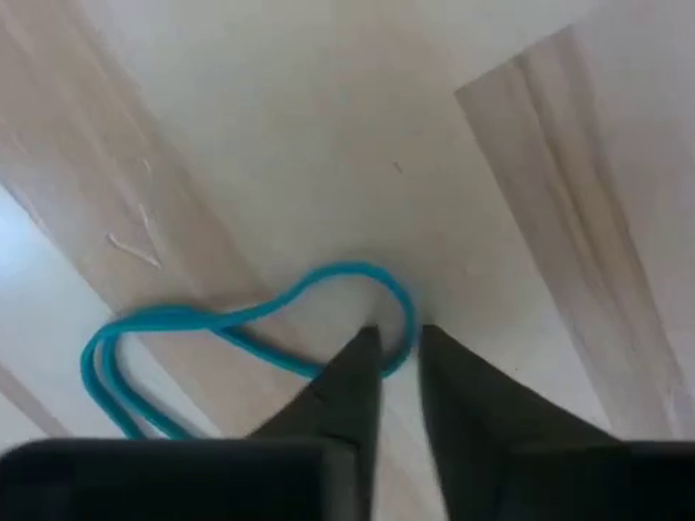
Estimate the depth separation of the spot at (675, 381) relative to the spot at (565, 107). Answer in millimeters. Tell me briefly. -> The spot at (675, 381) is farther by 23mm.
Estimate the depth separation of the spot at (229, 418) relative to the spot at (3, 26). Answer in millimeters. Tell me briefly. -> The spot at (229, 418) is farther by 33mm.
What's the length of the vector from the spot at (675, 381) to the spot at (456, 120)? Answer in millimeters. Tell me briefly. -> About 78mm, straight-line.
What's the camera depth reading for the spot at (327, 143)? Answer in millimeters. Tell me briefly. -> Its depth is about 85mm.
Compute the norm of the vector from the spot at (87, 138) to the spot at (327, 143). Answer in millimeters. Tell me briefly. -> They're about 44mm apart.
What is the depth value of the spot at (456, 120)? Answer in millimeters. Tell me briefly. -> The depth is 82mm.
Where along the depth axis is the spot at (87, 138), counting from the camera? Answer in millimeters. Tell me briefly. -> Around 86mm.
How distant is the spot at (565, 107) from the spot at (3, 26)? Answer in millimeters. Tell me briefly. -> Approximately 96mm.
